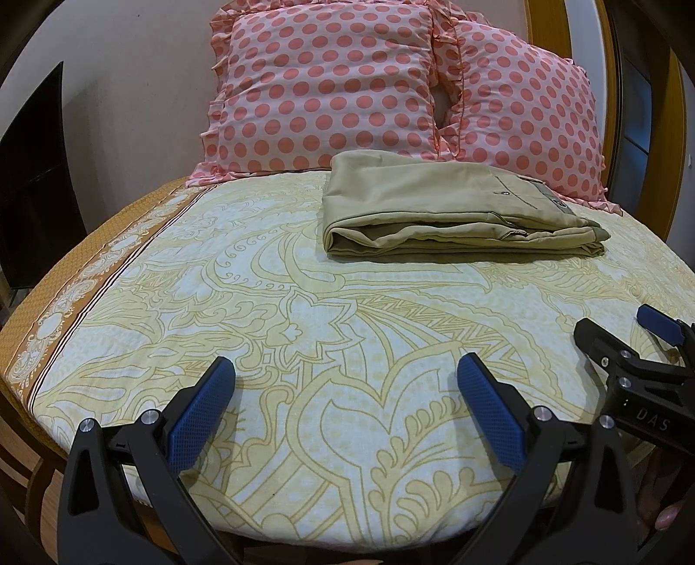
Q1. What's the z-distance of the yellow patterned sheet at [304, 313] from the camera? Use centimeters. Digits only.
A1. 15.2

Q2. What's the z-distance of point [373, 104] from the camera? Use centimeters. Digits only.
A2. 39.4

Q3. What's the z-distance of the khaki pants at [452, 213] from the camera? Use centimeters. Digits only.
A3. 18.9

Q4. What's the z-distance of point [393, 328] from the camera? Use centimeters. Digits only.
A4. 14.1

